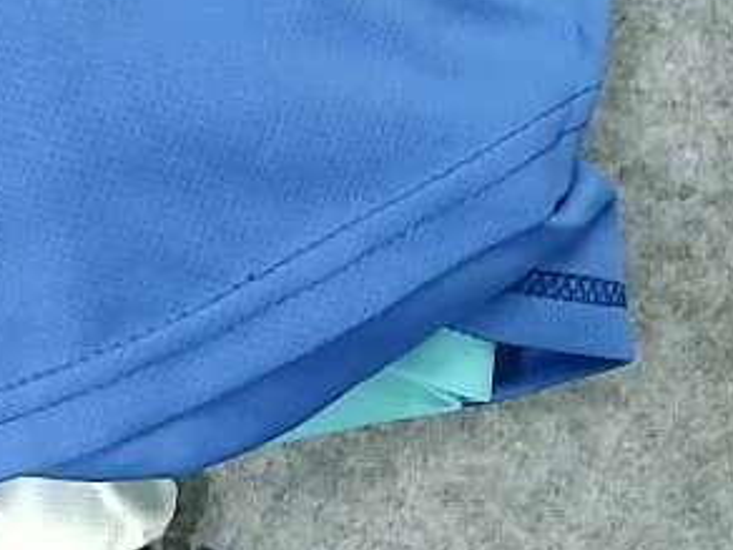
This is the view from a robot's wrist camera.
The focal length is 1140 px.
Q1. how far away is pixel x=279, y=219 from the camera in this shot
[A] 8.2 cm [B] 12.6 cm [C] 29.5 cm [D] 19.3 cm
A1. D

Q2. What distance is the teal shirt @ x=428, y=395 from the camera at?
[A] 52.6 cm [B] 24.4 cm
A2. B

Q3. From pixel x=3, y=8, how far is the teal shirt @ x=428, y=395?
[A] 23.3 cm [B] 5.9 cm [C] 3.0 cm [D] 11.7 cm
A3. D

Q4. From this vantage point, how far off is the blue shirt @ x=141, y=129?
[A] 10.6 cm [B] 31.9 cm [C] 6.1 cm [D] 18.4 cm
A4. D

Q5. So how far away from us is pixel x=16, y=365 in this picture?
[A] 18.9 cm [B] 37.9 cm
A5. A

Q6. checking depth order, pixel x=146, y=229 or pixel x=621, y=450 nearer the camera?
[A] pixel x=146, y=229 [B] pixel x=621, y=450
A6. A

Q7. Q: distance between pixel x=16, y=365 and the blue shirt @ x=141, y=129?
[A] 4.5 cm [B] 2.9 cm [C] 1.9 cm
A7. A

Q8. How much distance separates the camera from pixel x=345, y=18?
[A] 9.6 cm [B] 20.0 cm
A8. B

